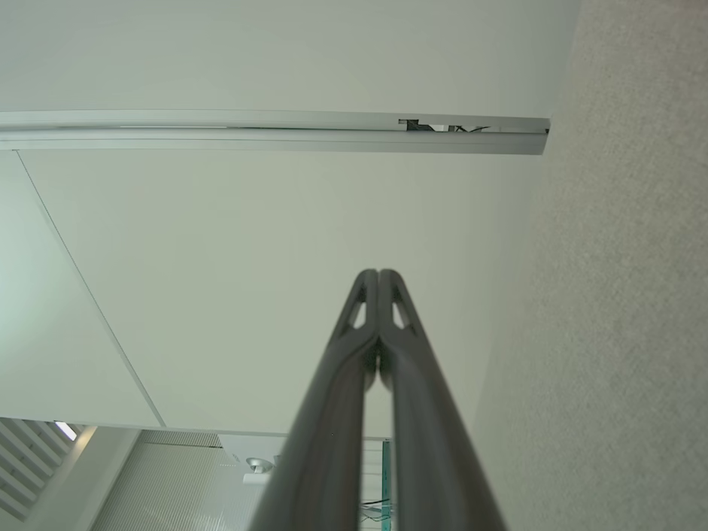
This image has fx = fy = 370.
The spot at (126, 170) has a depth from the camera of 75.5cm.
Of the spot at (543, 24) and the spot at (254, 179), the camera is farther from the spot at (254, 179).
Of the pair the spot at (371, 71) and the spot at (236, 147), the one farther out is the spot at (236, 147).
The spot at (463, 255) lies at roughly 77.5cm from the camera.
In camera coordinates, the spot at (417, 101) has a depth of 61.3cm.
